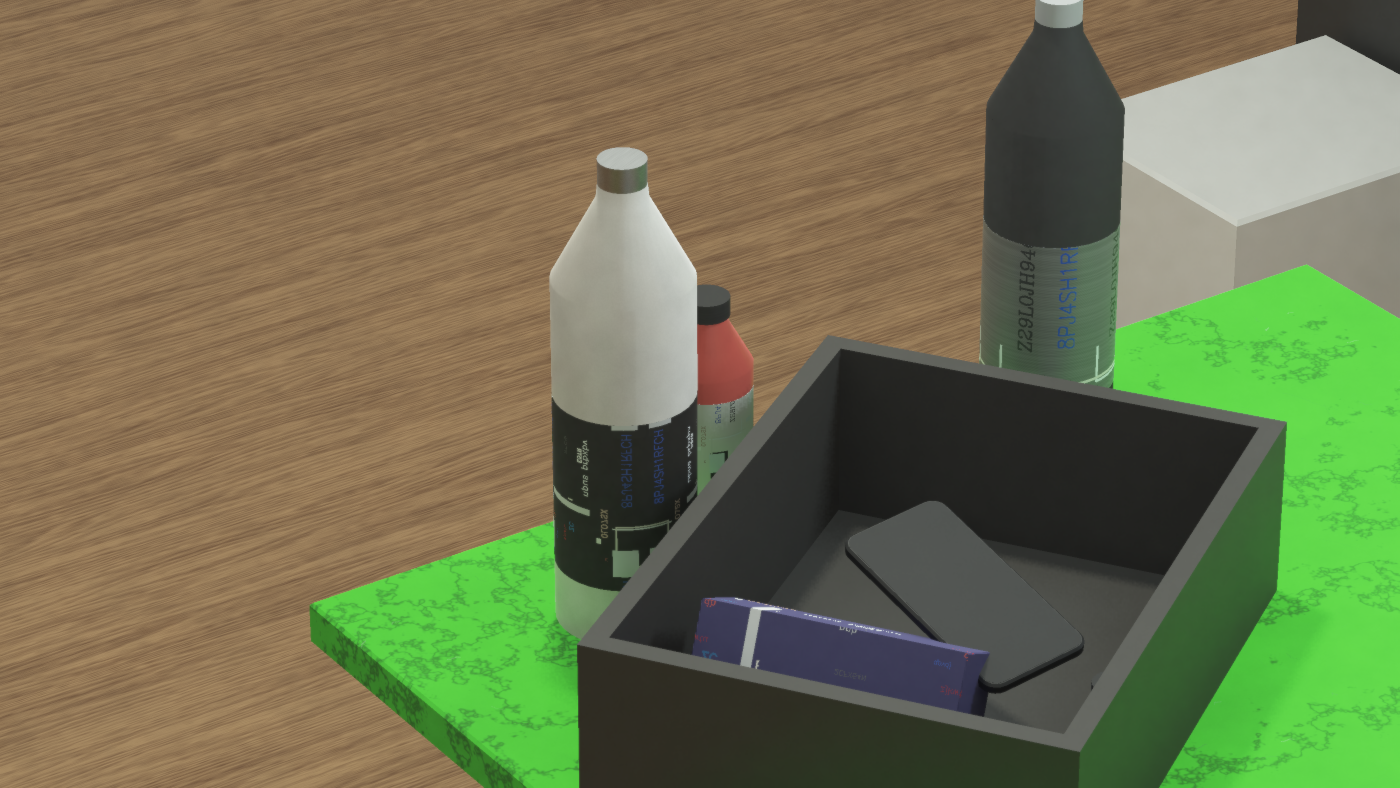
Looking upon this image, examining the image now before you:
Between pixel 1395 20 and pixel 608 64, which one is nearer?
pixel 1395 20

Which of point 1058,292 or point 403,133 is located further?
point 403,133

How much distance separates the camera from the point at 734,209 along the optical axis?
505.7 centimetres

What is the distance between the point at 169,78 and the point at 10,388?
66.4 cm

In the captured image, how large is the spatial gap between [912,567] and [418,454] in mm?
1621

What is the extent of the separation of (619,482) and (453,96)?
2.203 meters

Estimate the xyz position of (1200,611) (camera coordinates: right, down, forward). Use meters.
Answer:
(0.294, 0.128, 3.051)

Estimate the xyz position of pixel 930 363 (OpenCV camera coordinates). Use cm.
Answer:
(14.4, -1.9, 323.8)

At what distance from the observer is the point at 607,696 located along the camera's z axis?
295.5 centimetres

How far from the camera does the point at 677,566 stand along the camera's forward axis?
119.74 inches

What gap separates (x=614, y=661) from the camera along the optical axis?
2.942 metres

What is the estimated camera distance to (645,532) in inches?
123.42

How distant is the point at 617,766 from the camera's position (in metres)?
2.976

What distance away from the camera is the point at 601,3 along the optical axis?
547.8cm

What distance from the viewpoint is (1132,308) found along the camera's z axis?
15.226 feet

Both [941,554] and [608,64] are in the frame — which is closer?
[941,554]

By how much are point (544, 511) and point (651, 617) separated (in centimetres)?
153.5

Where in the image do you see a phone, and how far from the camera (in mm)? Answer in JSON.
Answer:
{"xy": [964, 594], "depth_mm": 3043}
